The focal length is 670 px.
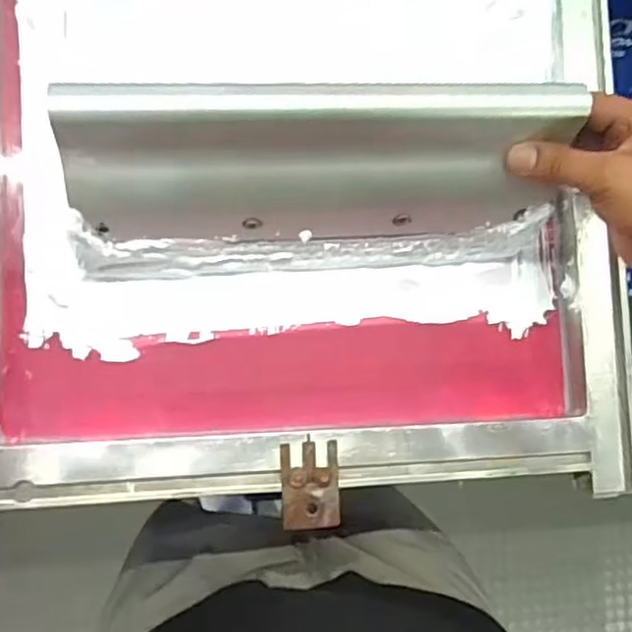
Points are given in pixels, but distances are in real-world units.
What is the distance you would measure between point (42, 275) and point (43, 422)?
0.322 ft

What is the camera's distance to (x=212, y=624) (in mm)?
489

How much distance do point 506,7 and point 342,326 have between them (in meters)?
0.279

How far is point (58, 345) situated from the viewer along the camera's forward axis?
0.449 meters

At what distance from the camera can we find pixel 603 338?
48.9 cm

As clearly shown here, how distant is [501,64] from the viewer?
0.520 meters

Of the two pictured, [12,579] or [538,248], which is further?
[12,579]

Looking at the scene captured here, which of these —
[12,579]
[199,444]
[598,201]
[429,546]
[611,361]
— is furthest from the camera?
[12,579]

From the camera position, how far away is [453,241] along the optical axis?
473 mm

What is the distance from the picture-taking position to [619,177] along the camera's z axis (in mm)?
378

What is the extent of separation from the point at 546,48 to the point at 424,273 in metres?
0.198

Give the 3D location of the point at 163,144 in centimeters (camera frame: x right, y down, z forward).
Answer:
(-8.9, -10.0, 39.1)

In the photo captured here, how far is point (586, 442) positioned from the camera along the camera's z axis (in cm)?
47.9

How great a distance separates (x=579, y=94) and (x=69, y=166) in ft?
0.969

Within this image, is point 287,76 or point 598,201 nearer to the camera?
point 598,201

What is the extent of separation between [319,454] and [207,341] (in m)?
0.110

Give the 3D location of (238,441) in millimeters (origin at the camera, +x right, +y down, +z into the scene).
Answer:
(-51, 82, 441)

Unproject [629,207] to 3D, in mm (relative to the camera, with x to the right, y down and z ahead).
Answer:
(179, -62, 382)

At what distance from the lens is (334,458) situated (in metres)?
0.448

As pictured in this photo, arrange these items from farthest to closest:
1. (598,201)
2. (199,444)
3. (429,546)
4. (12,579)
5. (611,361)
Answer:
1. (12,579)
2. (429,546)
3. (611,361)
4. (199,444)
5. (598,201)

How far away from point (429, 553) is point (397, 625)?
0.351ft

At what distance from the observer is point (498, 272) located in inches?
19.94

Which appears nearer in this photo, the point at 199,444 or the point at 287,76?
the point at 199,444
